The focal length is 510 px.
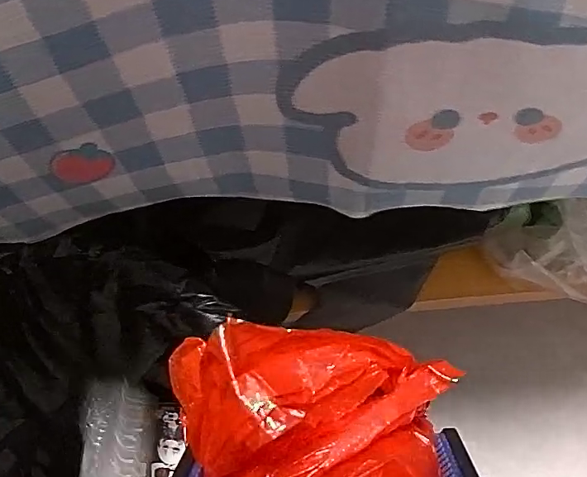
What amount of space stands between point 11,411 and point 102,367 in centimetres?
8.3

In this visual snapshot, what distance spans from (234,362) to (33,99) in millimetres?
97

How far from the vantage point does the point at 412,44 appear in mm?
125

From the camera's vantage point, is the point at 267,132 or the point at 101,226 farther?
the point at 101,226

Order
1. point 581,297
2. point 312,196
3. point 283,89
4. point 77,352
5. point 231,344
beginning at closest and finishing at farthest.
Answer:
point 231,344 → point 283,89 → point 312,196 → point 581,297 → point 77,352

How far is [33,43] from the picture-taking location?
11.5 cm

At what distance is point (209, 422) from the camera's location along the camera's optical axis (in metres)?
0.103

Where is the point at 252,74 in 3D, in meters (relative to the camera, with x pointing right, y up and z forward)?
(-0.012, 0.048, 0.144)

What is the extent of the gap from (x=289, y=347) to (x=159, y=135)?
0.289 ft

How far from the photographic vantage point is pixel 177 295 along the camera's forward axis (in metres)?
0.222

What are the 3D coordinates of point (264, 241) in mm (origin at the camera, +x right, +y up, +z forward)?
(-16, -2, 288)

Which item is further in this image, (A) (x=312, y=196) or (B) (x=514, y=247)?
(B) (x=514, y=247)

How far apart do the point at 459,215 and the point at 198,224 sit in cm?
14.7

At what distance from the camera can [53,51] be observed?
12.0 cm

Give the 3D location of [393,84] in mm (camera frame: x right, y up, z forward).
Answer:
(27, 44, 139)

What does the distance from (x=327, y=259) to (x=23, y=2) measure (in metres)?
0.215

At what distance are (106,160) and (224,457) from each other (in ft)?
0.378

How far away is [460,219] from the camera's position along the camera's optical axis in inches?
10.75

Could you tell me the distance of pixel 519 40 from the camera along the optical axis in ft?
0.392

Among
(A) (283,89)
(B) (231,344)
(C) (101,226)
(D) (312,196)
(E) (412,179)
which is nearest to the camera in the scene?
(B) (231,344)

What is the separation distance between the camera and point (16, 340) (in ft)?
0.943

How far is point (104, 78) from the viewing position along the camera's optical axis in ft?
0.439
